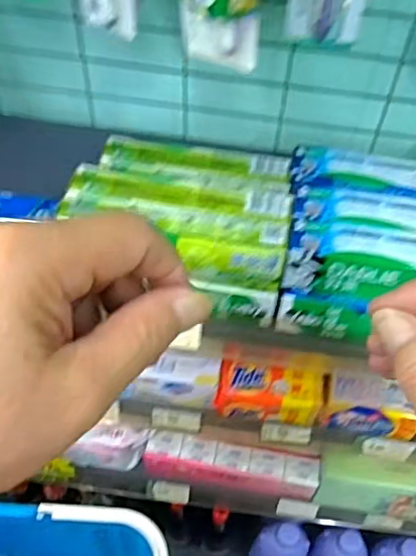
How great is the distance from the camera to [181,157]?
0.59m

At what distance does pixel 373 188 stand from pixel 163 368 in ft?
0.96

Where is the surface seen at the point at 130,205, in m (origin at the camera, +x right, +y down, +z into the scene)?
(-0.063, -0.055, 0.484)

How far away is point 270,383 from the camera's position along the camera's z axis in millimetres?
647

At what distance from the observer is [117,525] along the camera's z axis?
0.69 metres

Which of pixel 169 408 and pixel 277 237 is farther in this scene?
pixel 169 408

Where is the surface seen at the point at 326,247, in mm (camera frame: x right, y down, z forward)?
(93, -20, 459)

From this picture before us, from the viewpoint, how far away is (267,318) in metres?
0.51

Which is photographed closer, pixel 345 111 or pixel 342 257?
pixel 342 257

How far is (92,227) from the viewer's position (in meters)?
0.19

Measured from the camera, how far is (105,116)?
0.73 meters

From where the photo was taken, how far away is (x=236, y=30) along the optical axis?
1.429 ft

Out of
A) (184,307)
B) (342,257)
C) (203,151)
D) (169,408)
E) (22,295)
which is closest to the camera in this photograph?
(22,295)

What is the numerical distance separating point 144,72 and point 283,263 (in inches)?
12.57

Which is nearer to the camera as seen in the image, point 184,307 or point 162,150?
point 184,307

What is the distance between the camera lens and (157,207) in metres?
0.48

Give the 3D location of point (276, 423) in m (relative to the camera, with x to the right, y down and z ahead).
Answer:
(0.082, 0.177, 0.667)

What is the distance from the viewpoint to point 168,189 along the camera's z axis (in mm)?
500

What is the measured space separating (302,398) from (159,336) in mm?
459

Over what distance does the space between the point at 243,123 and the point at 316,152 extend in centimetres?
13.6

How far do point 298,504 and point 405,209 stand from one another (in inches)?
22.77

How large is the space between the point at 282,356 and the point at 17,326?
0.49 meters

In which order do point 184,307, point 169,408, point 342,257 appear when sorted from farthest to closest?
point 169,408 → point 342,257 → point 184,307
